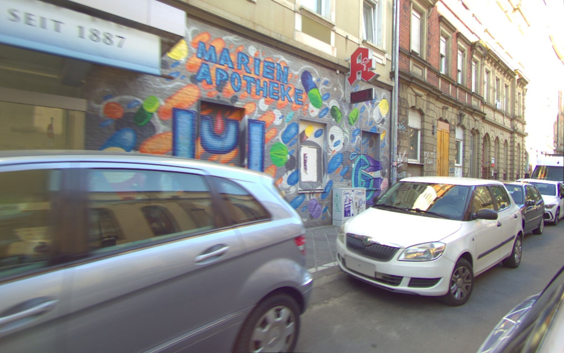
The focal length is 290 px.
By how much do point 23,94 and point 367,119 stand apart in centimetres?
799

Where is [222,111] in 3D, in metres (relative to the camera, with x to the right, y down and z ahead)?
(-1.13, -1.21, 5.96)

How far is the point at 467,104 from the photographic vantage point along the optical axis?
14092 millimetres

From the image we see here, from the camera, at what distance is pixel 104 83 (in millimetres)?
4477

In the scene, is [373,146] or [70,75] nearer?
[70,75]

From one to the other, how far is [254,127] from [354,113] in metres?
3.68

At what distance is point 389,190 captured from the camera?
4.92 metres

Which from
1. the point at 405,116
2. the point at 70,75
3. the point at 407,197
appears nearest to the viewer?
the point at 70,75

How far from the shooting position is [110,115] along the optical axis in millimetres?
4552

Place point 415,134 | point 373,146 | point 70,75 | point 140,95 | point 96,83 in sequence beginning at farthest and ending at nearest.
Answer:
point 415,134 > point 373,146 > point 140,95 > point 96,83 > point 70,75

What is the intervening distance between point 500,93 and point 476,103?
5465mm

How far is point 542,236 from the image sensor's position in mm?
7605

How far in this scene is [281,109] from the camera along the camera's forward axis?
6728mm

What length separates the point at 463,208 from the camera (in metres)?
3.93

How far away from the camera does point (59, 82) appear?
13.5 ft

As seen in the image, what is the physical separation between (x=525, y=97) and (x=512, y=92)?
9.89 ft

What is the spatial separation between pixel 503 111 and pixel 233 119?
19.8 m

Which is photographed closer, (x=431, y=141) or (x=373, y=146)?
(x=373, y=146)

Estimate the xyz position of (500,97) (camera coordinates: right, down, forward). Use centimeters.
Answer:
(1423, -462, 1863)

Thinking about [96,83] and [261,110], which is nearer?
[96,83]

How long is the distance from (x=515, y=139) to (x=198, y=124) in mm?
23361

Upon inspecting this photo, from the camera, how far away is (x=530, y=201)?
7.01 meters

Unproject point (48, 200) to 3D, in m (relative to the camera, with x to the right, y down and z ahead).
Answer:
(-1.87, 0.22, 2.38)
